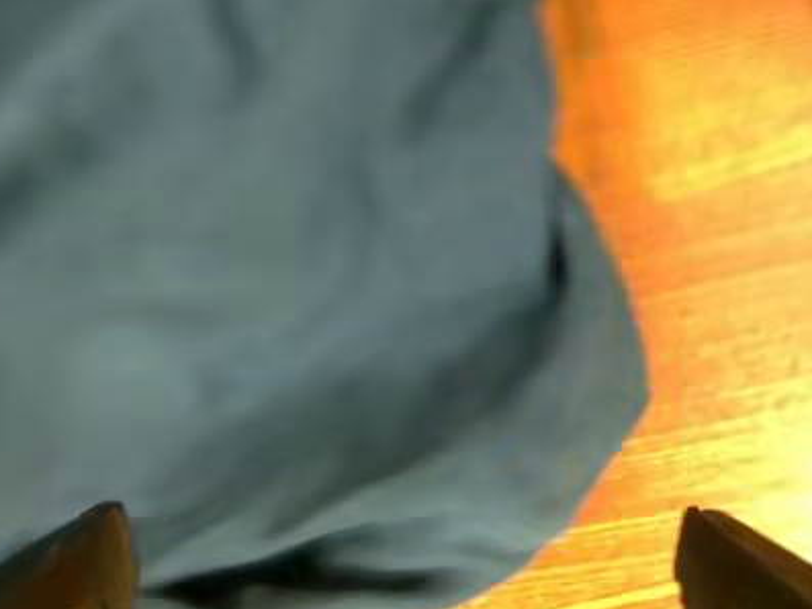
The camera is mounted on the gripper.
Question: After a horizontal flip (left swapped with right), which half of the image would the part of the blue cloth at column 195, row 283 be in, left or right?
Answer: right

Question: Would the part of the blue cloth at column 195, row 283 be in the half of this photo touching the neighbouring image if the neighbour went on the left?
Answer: yes

